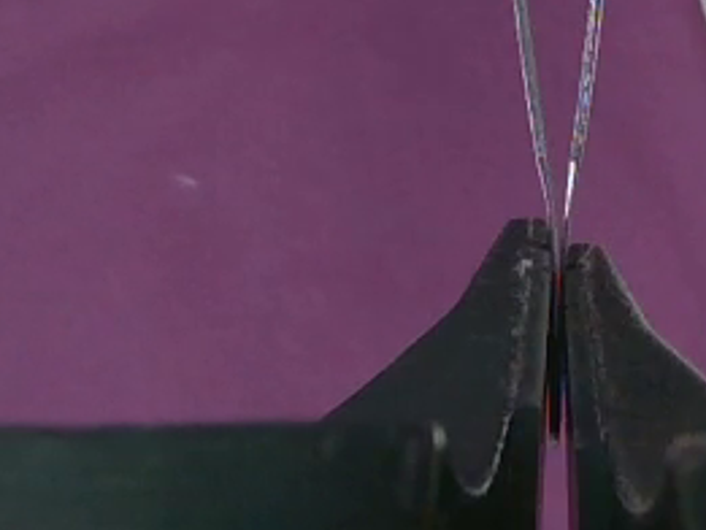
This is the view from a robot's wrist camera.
Checking: how far is the spot at pixel column 74, row 68 from my camera right now? Measure in m. -> Approximately 0.316m.
Which one is less deep in the scene, the spot at pixel column 36, row 393 or the spot at pixel column 688, row 415? -> The spot at pixel column 688, row 415.
Checking: how far is the spot at pixel column 572, row 41 from my camera right now? Measure in m. -> Approximately 0.254m.
Give me the depth of the spot at pixel column 609, row 406. Measure in m. -> Approximately 0.086m.
Distance of the spot at pixel column 109, row 260 from the lens? Measure in m. -> Approximately 0.328m.
I need to know: is the spot at pixel column 93, row 55 over 0.59m from the camera? Yes or no? -> No.
Please estimate how far the spot at pixel column 609, row 406 lies from the spot at pixel column 36, row 393. Measure in m. -> Approximately 0.291m.
